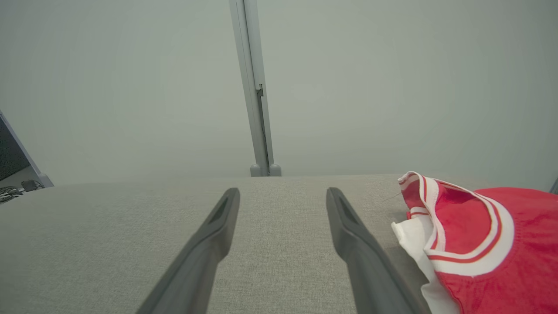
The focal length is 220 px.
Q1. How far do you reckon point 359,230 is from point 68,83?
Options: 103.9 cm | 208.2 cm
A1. 103.9 cm

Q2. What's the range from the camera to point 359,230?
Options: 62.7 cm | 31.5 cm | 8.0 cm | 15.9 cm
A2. 8.0 cm

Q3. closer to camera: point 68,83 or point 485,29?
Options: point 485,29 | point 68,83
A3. point 485,29

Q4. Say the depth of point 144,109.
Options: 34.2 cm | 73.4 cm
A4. 73.4 cm

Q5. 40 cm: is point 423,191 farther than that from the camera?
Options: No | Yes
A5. No

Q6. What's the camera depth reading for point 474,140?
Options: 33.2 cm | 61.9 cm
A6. 61.9 cm

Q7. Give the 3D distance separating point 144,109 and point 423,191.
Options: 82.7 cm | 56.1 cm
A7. 82.7 cm

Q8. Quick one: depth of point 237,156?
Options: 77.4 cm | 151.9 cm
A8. 77.4 cm

